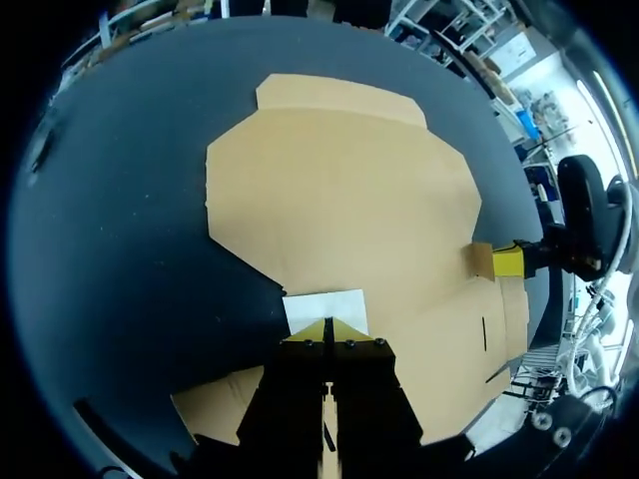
**If you measured straight from the spot at pixel (184, 299) to the spot at pixel (247, 299) with a ruler, what would you get?**
approx 3.9 centimeters

**Depth reading at the spot at pixel (212, 300)?**
That's 10.4 centimeters.

**Find the depth of the spot at pixel (246, 90).**
I'd estimate 13.5 centimeters.

**Estimate the real-world distance between the spot at pixel (246, 90) and the spot at pixel (424, 90).**
About 26.9 centimeters.

**Which is further into the scene, the spot at pixel (424, 90) or the spot at pixel (319, 87)?**
The spot at pixel (424, 90), I'd say.

**Tell me: the spot at pixel (184, 299) or the spot at pixel (278, 133), which is nearer the camera?**
Looks like the spot at pixel (184, 299).

